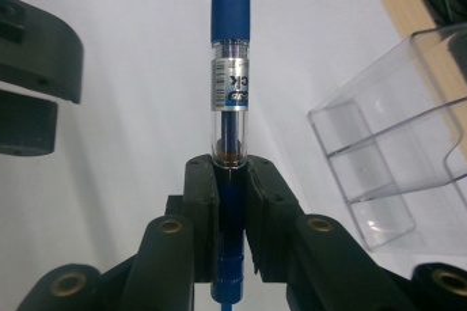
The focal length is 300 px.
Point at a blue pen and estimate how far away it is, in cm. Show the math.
Location: (223, 16)
Edge pixels: (213, 162), (245, 162)
Span in the image = 245 − 213 = 32 px
Physical span ≈ 1.0 cm
Distance = focal length × physical span ÷ span in the image = 300 × 1.0 ÷ 32 = 9.4 cm
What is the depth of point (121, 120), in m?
0.217
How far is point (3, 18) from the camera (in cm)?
7.5
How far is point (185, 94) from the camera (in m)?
0.235
